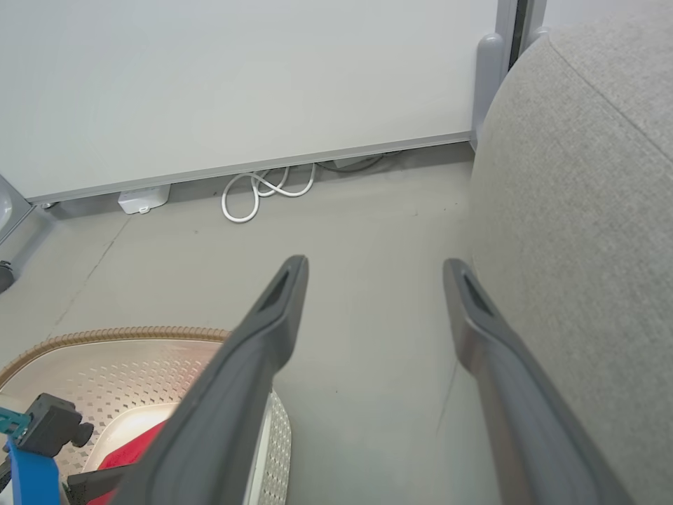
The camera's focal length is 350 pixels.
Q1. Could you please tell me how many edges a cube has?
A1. Twelve edges.

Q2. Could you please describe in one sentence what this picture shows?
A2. A pair of grey gripper fingers reaches out over a smooth grey floor, with a perforated basket holding a few items at the lower left, a grey fabric-covered object on the right, and a white panel with a looped white cable beneath it at the back.

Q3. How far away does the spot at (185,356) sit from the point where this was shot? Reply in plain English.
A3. About 36.6 centimeters from the camera.

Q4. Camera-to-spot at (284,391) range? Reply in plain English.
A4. Somewhere near 44.8 centimeters.

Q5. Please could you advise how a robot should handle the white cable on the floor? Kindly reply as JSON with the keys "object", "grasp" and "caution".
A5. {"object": "white cable", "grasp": "pinch one loop gently between the fingertips and lift it slowly", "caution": "avoid pulling hard, as the cable may be connected to something behind the panel"}

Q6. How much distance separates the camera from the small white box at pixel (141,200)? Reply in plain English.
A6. Around 76.8 centimeters.

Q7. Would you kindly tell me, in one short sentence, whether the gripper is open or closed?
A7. The gripper is open.

